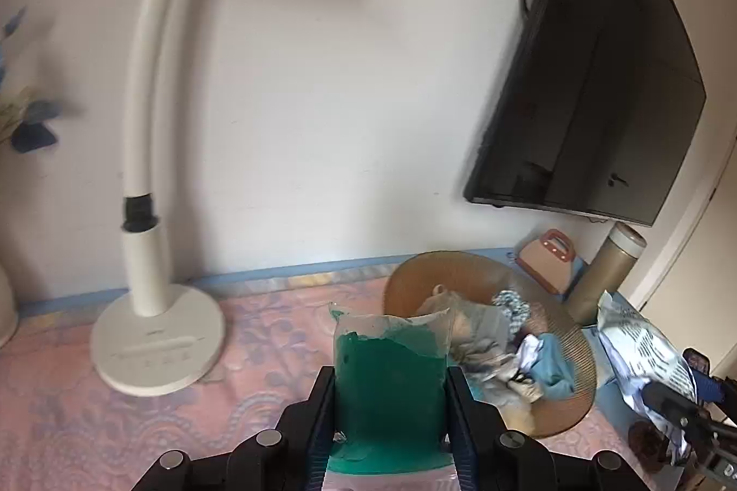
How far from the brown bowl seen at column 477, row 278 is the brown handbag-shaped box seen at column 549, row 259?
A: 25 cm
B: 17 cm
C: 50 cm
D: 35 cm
A: 25 cm
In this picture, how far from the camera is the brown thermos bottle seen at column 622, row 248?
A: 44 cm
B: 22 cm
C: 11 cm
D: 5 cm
A: 44 cm
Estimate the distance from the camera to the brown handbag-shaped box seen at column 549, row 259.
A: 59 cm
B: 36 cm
A: 59 cm
